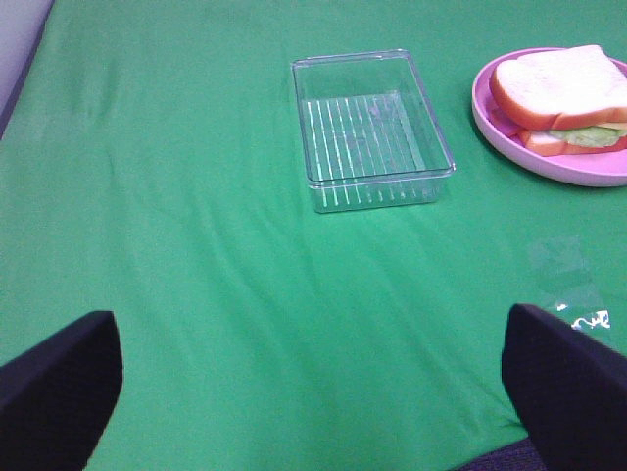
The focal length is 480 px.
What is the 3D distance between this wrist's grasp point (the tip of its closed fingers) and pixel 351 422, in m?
0.251

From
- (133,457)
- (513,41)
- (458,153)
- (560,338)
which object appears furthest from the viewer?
(513,41)

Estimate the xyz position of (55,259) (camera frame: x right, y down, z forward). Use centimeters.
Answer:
(-22.8, 4.1, 43.5)

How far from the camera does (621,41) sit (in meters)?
0.632

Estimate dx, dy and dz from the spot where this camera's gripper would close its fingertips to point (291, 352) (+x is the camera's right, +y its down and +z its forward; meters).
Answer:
(-0.016, 0.075, 0.253)

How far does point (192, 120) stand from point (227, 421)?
336 millimetres

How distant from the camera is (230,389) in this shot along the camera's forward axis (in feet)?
1.176

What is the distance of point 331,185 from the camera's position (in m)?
0.423

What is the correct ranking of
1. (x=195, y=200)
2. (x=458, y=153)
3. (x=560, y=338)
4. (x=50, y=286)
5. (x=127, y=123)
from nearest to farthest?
(x=560, y=338) < (x=50, y=286) < (x=195, y=200) < (x=458, y=153) < (x=127, y=123)

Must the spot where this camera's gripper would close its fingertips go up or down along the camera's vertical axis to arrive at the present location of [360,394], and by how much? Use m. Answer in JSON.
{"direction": "down", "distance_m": 0.100}

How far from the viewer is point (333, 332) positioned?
384 mm

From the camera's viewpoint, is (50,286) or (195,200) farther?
(195,200)

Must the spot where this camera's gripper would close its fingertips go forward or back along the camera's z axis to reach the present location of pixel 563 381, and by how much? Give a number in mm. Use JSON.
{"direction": "back", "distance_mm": 24}

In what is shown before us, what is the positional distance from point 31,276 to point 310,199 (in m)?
0.255

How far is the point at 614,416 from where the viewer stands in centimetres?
8.2

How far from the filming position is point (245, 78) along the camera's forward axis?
23.61 inches

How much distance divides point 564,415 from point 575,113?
441 mm

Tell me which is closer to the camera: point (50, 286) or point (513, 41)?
point (50, 286)

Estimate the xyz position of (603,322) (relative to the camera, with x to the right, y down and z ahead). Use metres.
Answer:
(0.231, 0.085, 0.386)

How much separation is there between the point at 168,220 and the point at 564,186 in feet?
1.265

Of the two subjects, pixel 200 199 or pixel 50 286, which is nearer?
pixel 50 286

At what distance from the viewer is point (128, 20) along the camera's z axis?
27.25 inches

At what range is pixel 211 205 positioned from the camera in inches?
18.53

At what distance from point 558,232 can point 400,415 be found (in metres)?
0.227

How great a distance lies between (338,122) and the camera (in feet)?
1.787

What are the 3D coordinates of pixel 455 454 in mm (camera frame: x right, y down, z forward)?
(96, 162, 328)

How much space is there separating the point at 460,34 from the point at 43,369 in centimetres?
67.0
